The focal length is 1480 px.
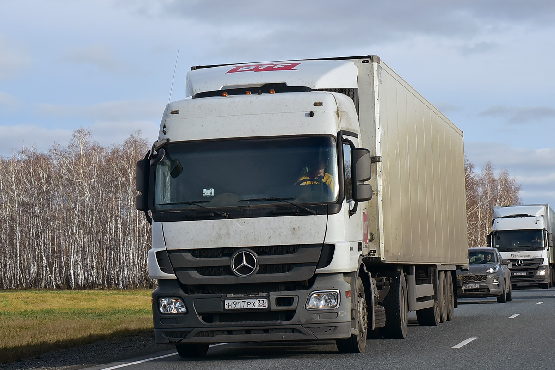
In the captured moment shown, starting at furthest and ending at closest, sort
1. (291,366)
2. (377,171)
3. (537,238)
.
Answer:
1. (537,238)
2. (377,171)
3. (291,366)

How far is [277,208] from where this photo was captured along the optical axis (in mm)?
17192

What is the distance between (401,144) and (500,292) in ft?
74.0

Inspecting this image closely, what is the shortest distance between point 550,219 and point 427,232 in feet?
156

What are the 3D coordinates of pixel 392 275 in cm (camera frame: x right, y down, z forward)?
(177, 139, 2270)

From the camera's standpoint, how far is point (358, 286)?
1835cm

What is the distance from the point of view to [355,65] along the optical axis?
2064 centimetres

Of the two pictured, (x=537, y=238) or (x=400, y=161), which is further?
(x=537, y=238)

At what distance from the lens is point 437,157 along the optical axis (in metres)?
29.2

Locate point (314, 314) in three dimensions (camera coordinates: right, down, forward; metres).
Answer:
(0.43, 1.50, 17.11)

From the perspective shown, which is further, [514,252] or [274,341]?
[514,252]

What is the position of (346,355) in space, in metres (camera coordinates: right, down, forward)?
(0.88, 2.19, 19.00)

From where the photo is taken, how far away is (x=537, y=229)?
6680 cm

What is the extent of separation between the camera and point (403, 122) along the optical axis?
23.7m

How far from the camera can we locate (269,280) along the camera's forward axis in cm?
1705

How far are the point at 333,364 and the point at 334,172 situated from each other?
2241mm

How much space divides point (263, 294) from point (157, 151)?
2.29 meters

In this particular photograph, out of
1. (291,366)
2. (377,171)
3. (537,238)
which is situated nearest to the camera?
(291,366)

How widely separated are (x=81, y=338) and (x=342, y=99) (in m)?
10.7

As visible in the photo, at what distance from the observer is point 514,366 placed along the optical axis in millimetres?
16917

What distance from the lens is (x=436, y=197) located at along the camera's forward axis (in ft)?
94.0

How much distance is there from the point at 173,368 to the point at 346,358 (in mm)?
2343
